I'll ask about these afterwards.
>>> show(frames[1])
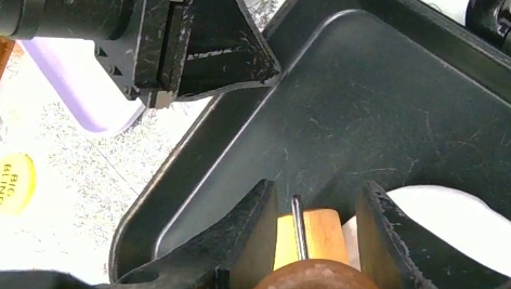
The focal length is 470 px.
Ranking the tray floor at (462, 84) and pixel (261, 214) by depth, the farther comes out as the tray floor at (462, 84).
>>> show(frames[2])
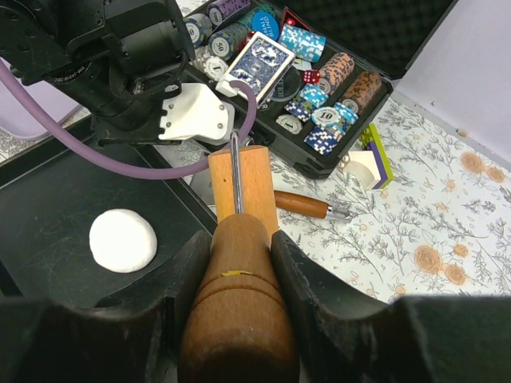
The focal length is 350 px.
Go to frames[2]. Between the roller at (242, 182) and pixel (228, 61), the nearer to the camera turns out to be the roller at (242, 182).
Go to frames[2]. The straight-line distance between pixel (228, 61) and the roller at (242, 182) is 0.353 m.
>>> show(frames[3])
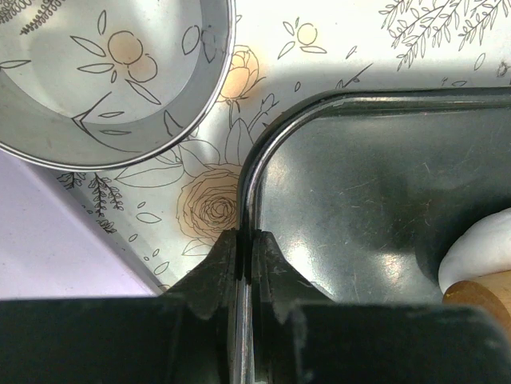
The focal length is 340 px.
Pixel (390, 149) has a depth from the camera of 0.160 m.
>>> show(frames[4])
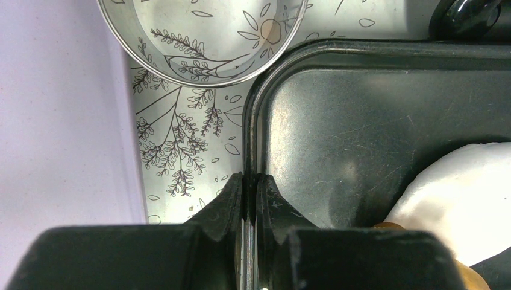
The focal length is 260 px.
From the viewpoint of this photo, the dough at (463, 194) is 0.163 m away.
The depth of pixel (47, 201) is 0.136 m.
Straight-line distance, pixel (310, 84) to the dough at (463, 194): 0.124 m.
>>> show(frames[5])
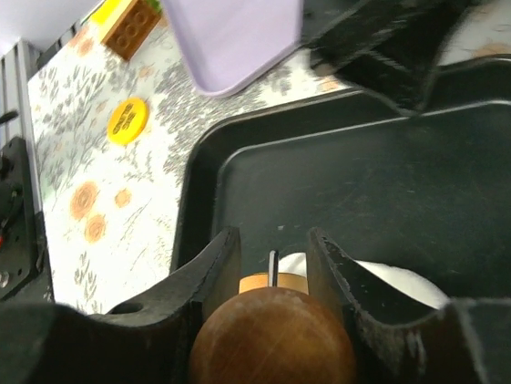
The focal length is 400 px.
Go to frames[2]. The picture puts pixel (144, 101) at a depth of 0.336 m.
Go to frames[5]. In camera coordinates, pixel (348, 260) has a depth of 0.106 m.
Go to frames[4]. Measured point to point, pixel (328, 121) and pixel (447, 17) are 0.071 m apart.
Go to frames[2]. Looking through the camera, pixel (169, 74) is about 0.288 m away.
